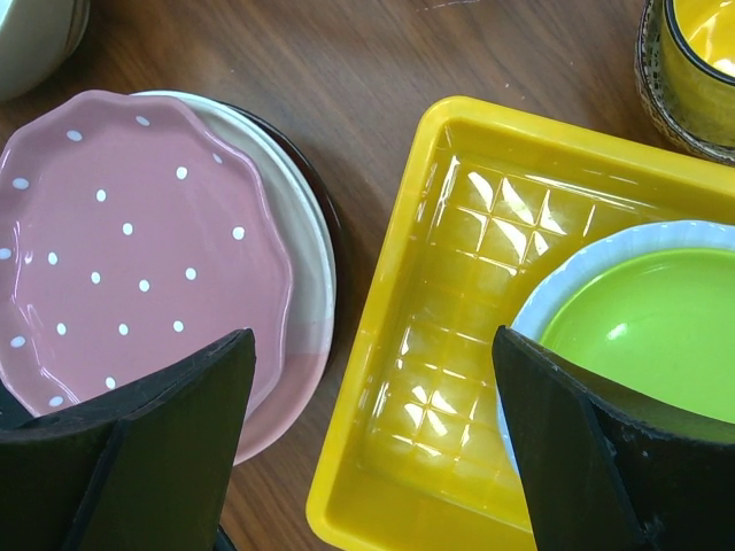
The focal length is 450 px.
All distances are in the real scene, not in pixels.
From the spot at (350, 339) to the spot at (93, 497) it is 236 mm.
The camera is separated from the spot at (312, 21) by 282 mm.
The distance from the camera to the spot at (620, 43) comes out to 254 mm.
